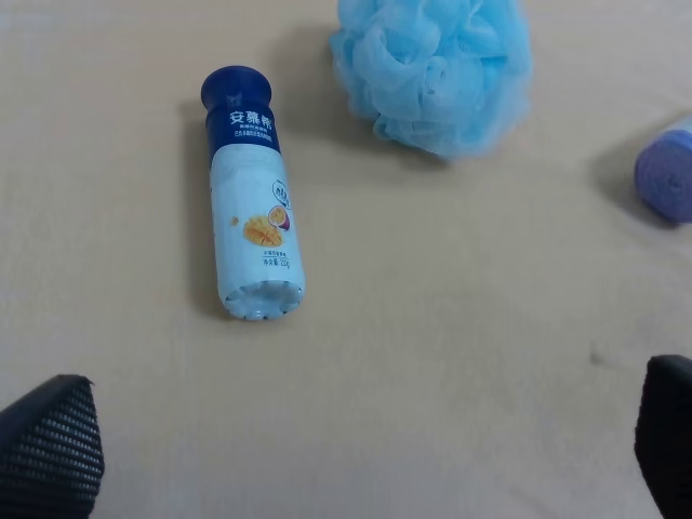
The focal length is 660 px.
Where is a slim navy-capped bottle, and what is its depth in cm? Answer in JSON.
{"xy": [254, 199], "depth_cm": 38.7}
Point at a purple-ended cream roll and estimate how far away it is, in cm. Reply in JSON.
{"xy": [669, 178], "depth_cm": 43.1}
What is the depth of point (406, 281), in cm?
41.9
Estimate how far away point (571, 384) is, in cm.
38.8
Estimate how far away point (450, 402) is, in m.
0.377
